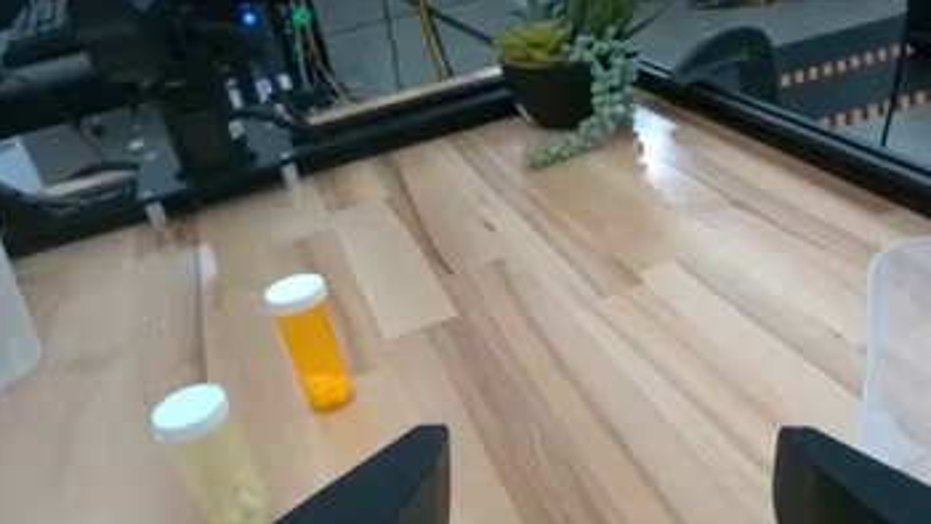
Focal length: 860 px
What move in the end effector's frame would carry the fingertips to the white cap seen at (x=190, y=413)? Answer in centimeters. The gripper should go 14 centimeters left, 8 centimeters down and 18 centimeters forward.
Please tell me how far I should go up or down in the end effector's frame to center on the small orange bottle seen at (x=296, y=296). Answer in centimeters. It's 7 centimeters down.
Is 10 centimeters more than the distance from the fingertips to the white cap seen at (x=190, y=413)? Nope.
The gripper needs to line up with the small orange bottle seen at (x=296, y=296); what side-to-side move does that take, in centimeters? 12 centimeters left or so.
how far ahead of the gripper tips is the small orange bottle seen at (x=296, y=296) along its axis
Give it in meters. That'd be 0.26 meters.
